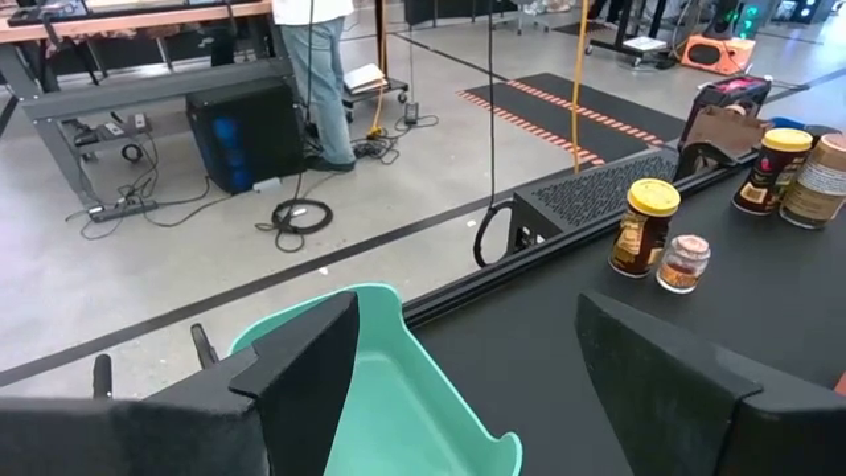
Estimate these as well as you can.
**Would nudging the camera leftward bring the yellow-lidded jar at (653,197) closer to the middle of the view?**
no

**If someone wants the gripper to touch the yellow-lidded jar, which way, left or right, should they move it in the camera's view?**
right

